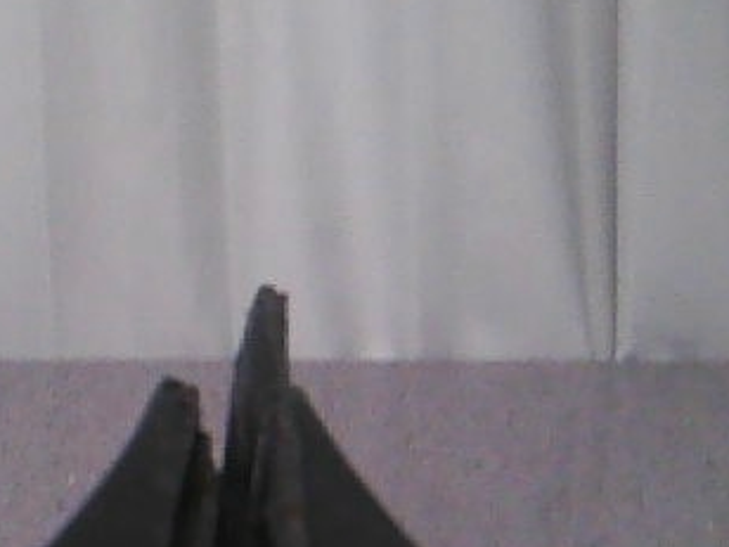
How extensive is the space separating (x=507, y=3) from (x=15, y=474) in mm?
415

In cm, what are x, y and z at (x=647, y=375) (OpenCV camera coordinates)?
(18.3, 6.6, 79.2)

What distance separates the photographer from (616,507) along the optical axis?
616 mm

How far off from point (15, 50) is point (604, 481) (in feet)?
1.451

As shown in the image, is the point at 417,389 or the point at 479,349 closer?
the point at 417,389

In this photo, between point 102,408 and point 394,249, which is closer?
point 102,408

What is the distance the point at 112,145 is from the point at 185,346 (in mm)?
149

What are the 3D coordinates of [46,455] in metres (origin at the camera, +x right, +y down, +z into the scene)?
(-0.180, 0.103, 0.650)

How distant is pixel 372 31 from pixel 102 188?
0.206 metres

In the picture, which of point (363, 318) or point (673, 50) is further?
point (363, 318)

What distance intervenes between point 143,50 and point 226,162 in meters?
0.092

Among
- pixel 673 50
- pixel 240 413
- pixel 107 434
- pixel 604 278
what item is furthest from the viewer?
pixel 604 278

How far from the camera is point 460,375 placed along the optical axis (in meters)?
0.780

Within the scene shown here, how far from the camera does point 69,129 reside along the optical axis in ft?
2.454

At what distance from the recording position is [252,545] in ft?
0.345

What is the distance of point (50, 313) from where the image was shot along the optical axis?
30.81 inches

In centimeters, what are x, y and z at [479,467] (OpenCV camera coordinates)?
(6.2, 10.5, 65.3)

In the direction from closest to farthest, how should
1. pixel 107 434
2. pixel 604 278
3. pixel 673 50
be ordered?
1. pixel 107 434
2. pixel 673 50
3. pixel 604 278

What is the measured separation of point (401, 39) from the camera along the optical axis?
2.450 ft

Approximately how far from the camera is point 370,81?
75.4 cm

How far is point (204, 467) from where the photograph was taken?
113mm

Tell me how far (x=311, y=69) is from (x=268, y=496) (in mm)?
667

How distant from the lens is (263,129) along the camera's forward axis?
76.2 centimetres
